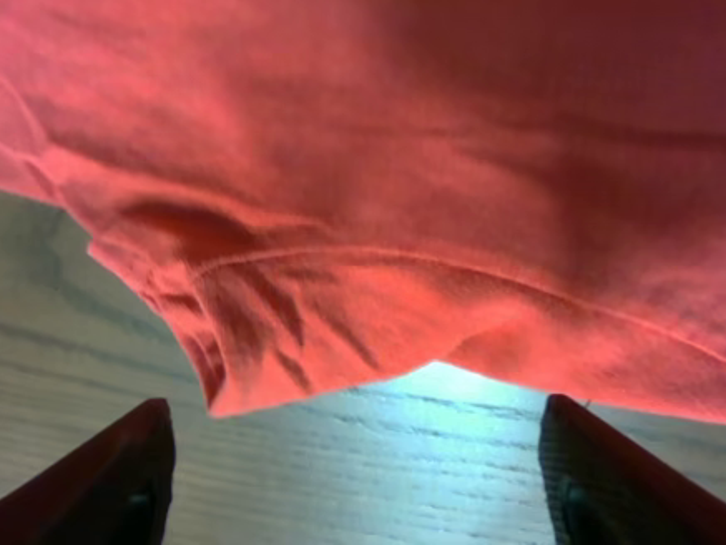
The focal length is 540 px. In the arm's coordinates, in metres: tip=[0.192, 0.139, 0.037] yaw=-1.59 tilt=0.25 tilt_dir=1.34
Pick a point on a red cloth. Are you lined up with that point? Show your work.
Red cloth: pixel (509, 162)
Spot straight below the gripper: (394, 327)
Error right in the image ≈ 0.022 m
Error up in the image ≈ 0.041 m
Image right, in the arm's axes = (cos(yaw), sin(yaw)) = (cos(-1.59), sin(-1.59)) = (-0.019, -1.000)
Image up, in the arm's axes = (-sin(yaw), cos(yaw)) = (1.000, -0.019)
Move = error right × image right + error up × image up = 0.022 × (-0.019, -1.000) + 0.041 × (1.000, -0.019) = (0.041, -0.023) m
Target = tip + move = (0.192, 0.139) + (0.041, -0.023) = (0.233, 0.116) m
Distance to move = √(0.041² + (-0.023)²) = 0.047 m
Lined up (within 0.02 m)? 0.047 ≥ 0.02, so no
